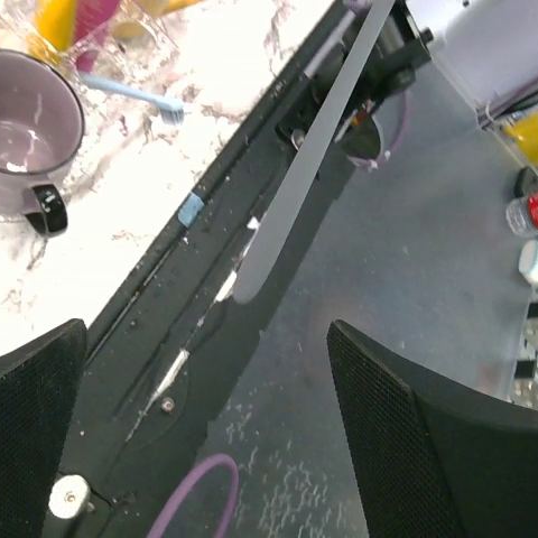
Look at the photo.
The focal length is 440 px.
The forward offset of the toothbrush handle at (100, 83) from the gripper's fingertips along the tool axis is 24.4 centimeters.
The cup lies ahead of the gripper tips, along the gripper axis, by 23.3 centimeters.
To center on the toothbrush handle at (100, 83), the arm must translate left.
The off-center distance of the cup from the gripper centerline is 16.2 centimeters to the left.
